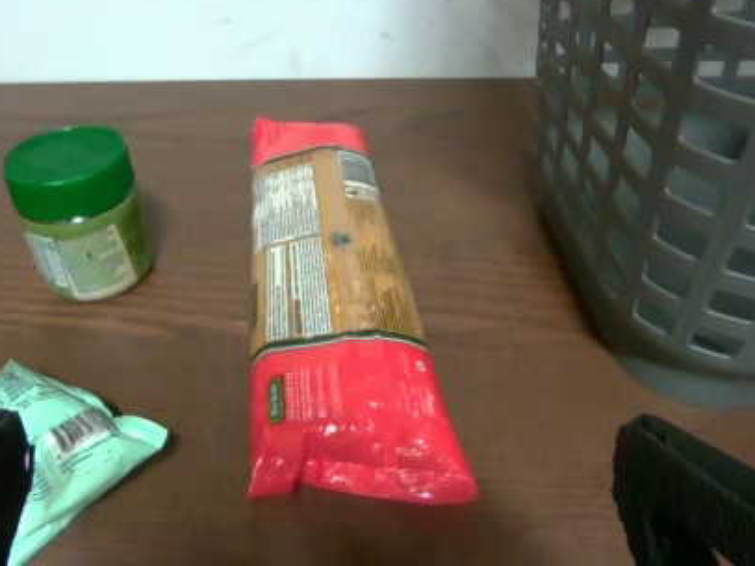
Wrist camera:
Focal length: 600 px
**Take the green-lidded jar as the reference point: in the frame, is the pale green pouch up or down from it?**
Down.

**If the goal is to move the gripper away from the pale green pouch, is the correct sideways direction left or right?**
Right.

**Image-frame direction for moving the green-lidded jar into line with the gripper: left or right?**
Right.

